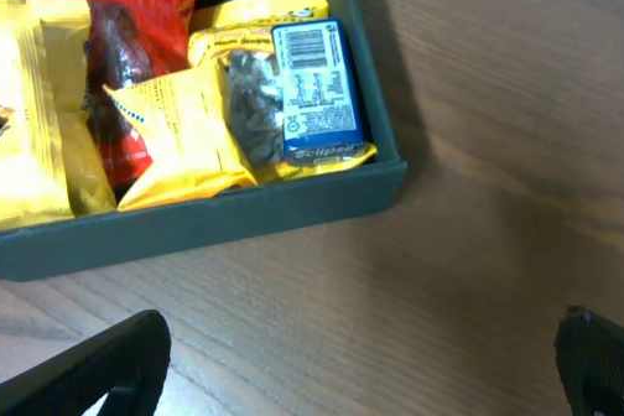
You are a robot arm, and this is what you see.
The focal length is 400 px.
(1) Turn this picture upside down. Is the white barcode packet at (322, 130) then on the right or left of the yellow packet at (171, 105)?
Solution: left
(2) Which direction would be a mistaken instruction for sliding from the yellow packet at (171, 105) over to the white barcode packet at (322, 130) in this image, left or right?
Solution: left
